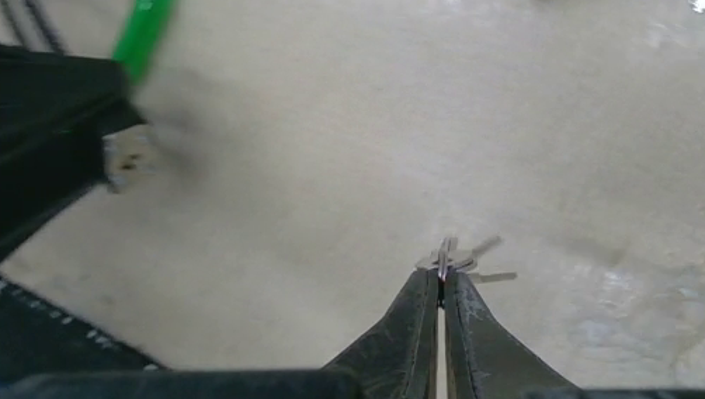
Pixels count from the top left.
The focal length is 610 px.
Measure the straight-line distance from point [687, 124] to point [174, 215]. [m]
0.224 metres.
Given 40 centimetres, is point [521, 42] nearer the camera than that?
Yes.
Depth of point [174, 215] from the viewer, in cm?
29.9 centimetres.
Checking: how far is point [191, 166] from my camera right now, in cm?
28.9 centimetres.
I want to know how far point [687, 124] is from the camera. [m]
0.183 metres.
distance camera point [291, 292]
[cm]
27.4 centimetres.
